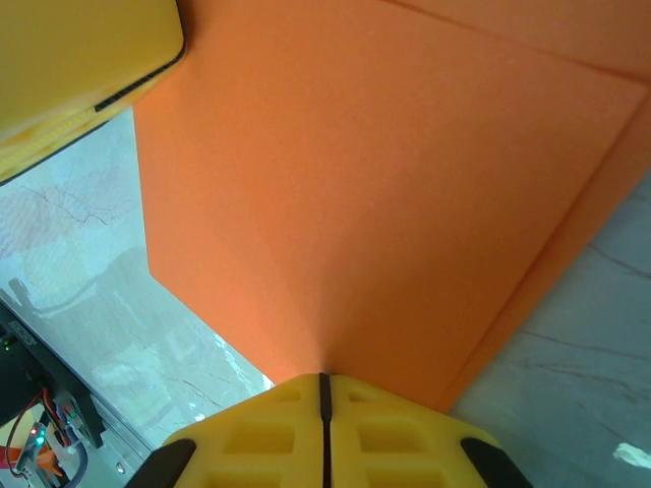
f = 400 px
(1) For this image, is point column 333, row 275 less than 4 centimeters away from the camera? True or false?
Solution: False.
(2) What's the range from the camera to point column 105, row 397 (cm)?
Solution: Point column 105, row 397 sits about 26.1 centimeters away.
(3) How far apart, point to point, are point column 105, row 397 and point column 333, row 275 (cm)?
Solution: Approximately 25.2 centimeters.
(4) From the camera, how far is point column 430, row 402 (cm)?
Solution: Estimated at 7.5 centimeters.
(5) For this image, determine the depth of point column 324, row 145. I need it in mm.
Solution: Looks like 66 millimeters.
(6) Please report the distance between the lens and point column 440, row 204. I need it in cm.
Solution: Its depth is about 5.7 centimeters.
